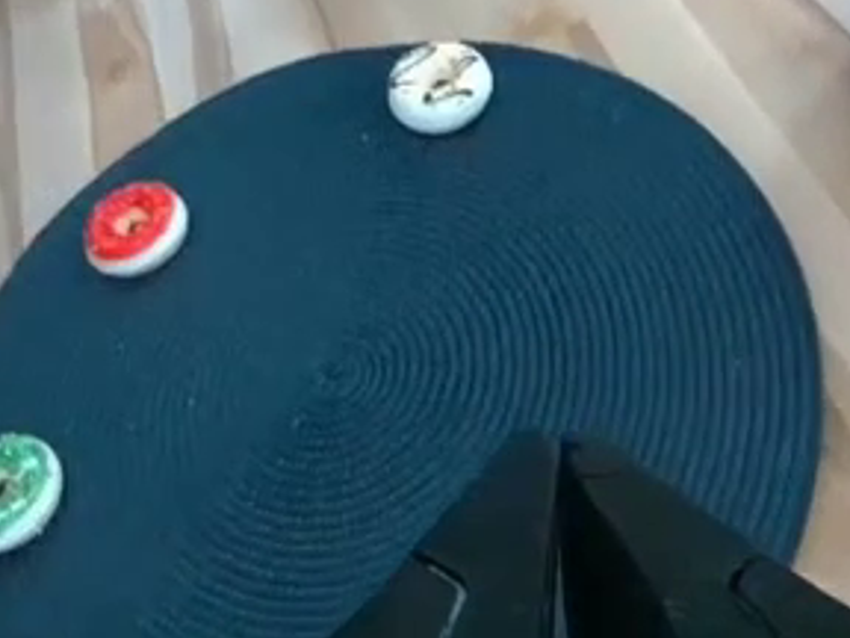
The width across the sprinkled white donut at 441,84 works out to 4.7cm.
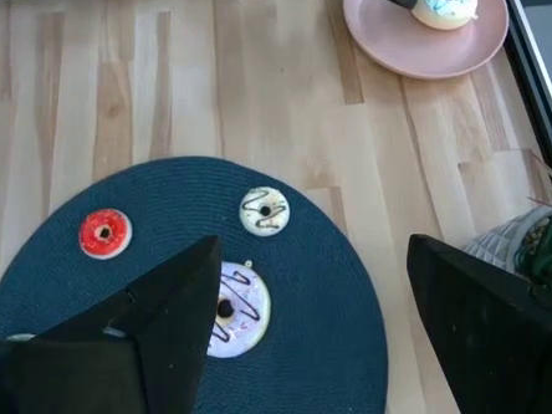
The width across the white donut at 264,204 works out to 4.8cm.
